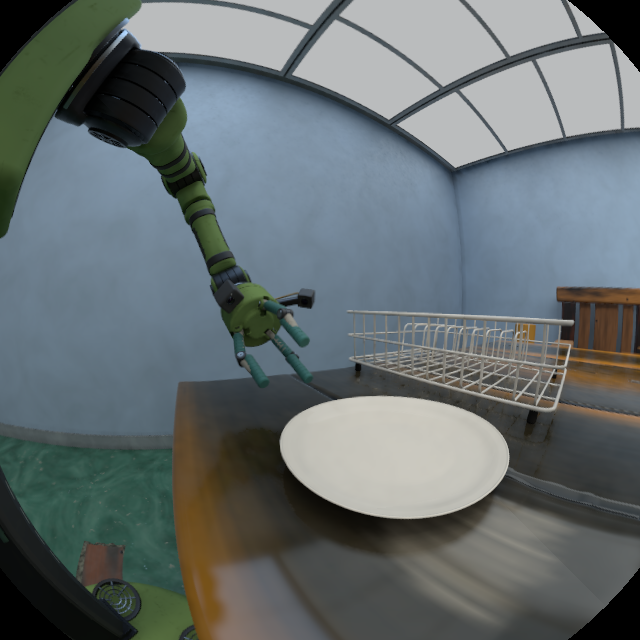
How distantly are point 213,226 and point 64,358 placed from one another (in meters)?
1.420

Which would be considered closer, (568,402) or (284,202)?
(568,402)

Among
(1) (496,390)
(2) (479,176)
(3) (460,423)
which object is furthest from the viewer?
(2) (479,176)

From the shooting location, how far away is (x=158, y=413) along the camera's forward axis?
1.167 m

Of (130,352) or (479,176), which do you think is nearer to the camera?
(130,352)

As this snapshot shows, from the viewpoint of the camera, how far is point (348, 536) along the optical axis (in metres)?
0.098

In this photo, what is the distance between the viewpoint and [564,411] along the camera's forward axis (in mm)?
197

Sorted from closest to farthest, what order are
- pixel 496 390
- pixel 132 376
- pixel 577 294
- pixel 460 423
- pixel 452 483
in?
pixel 452 483 < pixel 460 423 < pixel 496 390 < pixel 132 376 < pixel 577 294

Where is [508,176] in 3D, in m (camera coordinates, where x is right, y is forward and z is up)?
(2.255, 1.938, 1.717)

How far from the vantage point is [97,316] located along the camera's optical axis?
0.969 meters

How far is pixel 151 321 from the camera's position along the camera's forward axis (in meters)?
1.147

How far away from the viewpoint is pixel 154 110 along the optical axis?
0.436 ft

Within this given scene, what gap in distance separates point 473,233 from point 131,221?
11.134 feet

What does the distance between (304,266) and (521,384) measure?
1.449 m

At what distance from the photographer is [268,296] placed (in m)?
0.327

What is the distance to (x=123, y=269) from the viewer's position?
104.0 centimetres

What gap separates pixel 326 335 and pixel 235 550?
65.02 inches

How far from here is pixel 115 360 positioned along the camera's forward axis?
1.034 m

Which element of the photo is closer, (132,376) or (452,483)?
(452,483)

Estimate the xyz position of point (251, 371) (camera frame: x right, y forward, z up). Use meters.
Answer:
(-0.076, 0.260, -0.057)

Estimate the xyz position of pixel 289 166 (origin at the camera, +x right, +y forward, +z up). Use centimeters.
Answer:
(-21.9, 150.6, 110.3)

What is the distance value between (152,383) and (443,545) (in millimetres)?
1516

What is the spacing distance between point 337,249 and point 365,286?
0.374 m
